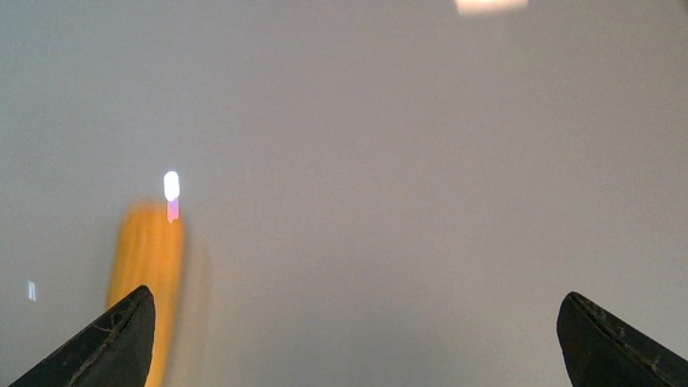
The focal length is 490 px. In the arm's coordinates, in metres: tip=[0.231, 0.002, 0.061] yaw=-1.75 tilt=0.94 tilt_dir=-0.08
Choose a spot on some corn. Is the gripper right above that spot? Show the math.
Corn: at (147, 265)
Going straight down, the gripper lands at: (372, 376)
Offset right in the image ~ -0.141 m
Offset up in the image ~ 0.063 m
Image right, in the arm's axes = (cos(yaw), sin(yaw)) = (cos(-1.75), sin(-1.75)) = (-0.178, -0.984)
Image up, in the arm's axes = (-sin(yaw), cos(yaw)) = (0.984, -0.178)
Move = offset right * image right + offset up * image up = -0.141 * (-0.178, -0.984) + 0.063 * (0.984, -0.178) = (0.087, 0.128) m
Goal = tip + move = (0.231, 0.002) + (0.087, 0.128) = (0.318, 0.130) m
Distance to move = sqrt(0.087**2 + 0.128**2) = 0.155 m
Lined up (within 0.02 m)? 0.155 >= 0.02, so no
